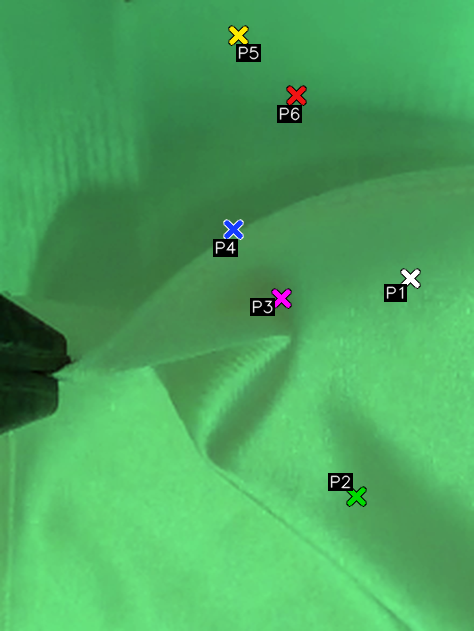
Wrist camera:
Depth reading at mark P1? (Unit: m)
0.189 metres
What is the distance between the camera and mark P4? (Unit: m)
0.190 metres
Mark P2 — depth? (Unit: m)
0.215 metres
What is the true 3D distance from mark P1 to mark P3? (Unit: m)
0.028 metres
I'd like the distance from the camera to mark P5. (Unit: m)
0.173 metres
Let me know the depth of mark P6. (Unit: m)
0.176 metres
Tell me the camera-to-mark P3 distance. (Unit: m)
0.196 metres
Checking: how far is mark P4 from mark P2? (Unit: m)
0.076 metres
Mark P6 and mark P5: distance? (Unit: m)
0.016 metres
